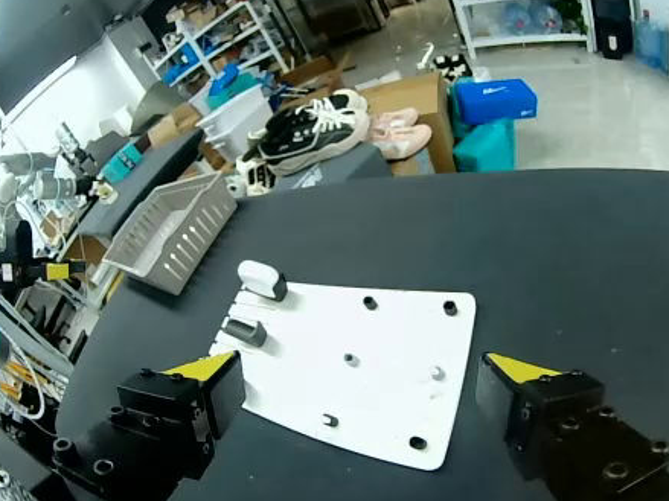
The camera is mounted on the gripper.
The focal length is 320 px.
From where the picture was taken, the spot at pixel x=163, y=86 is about 342.5 centimeters away.
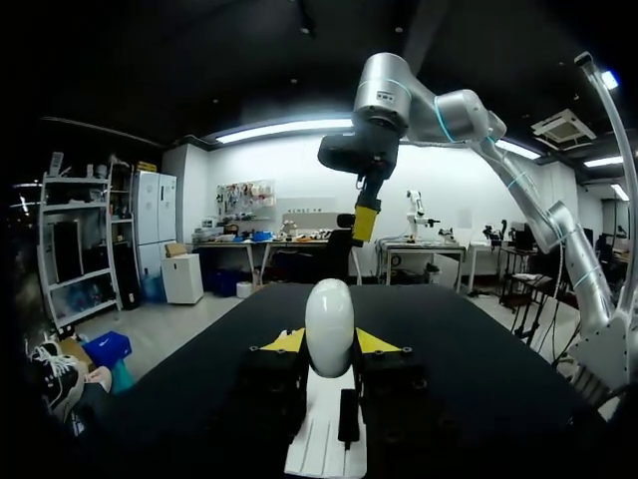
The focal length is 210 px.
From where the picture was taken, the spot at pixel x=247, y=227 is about 331.3 centimeters away.
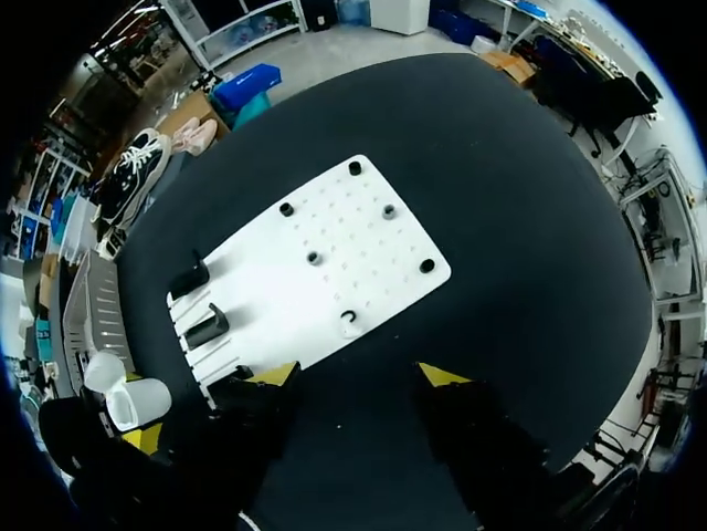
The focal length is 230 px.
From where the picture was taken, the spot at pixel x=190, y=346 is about 18.7 centimeters away.
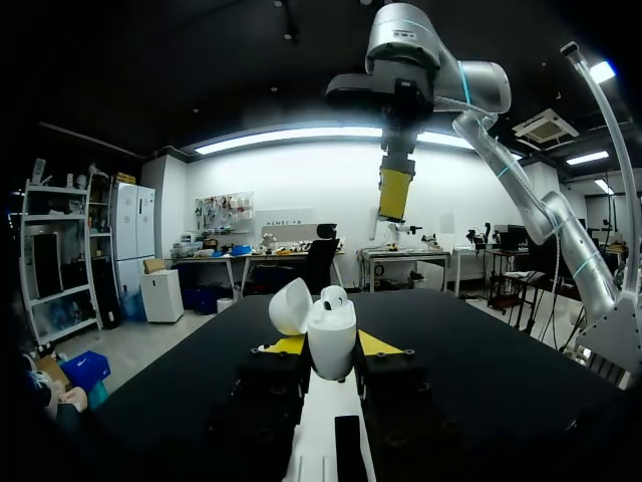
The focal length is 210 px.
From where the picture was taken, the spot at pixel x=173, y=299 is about 195.1 centimeters away.
